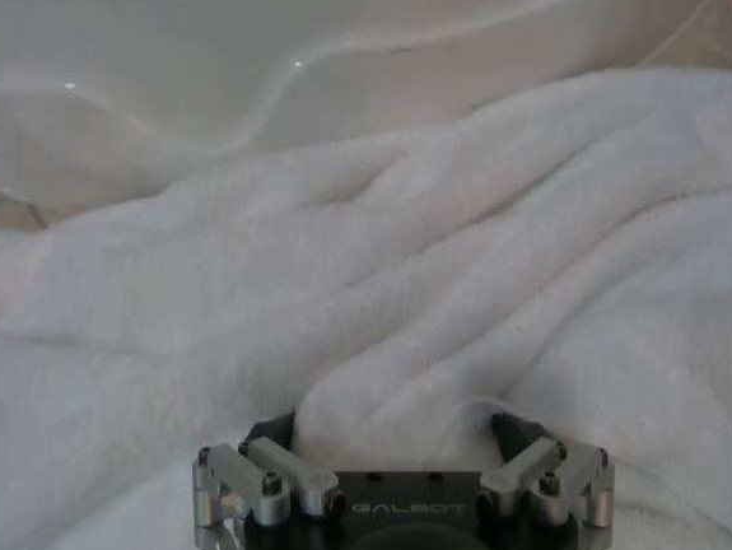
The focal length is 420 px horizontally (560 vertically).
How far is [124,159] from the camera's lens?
26.3 cm

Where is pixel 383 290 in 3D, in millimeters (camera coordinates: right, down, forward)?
(10, 6, 220)

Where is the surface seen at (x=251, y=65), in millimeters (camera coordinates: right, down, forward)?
(-62, -86, 232)

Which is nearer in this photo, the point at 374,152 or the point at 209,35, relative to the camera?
the point at 209,35

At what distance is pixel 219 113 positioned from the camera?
9.71 inches

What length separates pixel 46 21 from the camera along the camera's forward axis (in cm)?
22.1

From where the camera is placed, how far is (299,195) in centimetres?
25.4

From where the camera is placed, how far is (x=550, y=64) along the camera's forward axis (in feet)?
0.91

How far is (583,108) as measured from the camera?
0.25 m

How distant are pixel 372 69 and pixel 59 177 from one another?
21.6 centimetres

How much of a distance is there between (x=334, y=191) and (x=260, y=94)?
5.9cm

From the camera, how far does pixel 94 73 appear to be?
233mm

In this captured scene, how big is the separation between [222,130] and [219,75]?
1.03 inches

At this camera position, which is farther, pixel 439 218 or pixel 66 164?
pixel 66 164

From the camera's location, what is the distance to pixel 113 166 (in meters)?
0.27

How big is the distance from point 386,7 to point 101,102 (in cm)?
16.7

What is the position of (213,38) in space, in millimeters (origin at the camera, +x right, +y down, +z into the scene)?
(-80, -94, 224)

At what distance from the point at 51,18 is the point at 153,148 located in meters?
0.07

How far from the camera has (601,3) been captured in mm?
267

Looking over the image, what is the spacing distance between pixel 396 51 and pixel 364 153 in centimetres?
4.7
